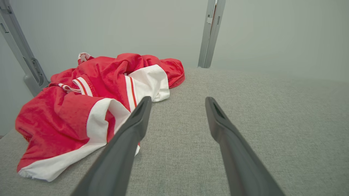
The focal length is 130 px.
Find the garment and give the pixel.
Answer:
(89, 95)

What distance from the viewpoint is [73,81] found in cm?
24.2

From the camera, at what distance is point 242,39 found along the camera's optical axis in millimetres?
675

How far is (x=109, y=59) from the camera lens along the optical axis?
0.307 metres

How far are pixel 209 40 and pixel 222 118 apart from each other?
68.9cm

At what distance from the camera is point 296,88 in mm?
364

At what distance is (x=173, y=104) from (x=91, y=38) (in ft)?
2.294

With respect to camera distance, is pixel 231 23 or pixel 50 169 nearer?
pixel 50 169

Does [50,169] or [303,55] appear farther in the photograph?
[303,55]

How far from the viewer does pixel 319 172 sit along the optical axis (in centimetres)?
17.8

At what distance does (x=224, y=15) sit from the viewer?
24.29 inches

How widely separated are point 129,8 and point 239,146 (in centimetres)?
74.2

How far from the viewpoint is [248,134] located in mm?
223

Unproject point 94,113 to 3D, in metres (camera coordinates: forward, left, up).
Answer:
(0.168, 0.103, -0.026)

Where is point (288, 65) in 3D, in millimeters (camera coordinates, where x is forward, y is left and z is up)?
(740, -646, 155)

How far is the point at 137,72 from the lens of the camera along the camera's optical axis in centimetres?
27.2

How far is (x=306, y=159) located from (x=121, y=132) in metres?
0.274

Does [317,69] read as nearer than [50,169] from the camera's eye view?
No
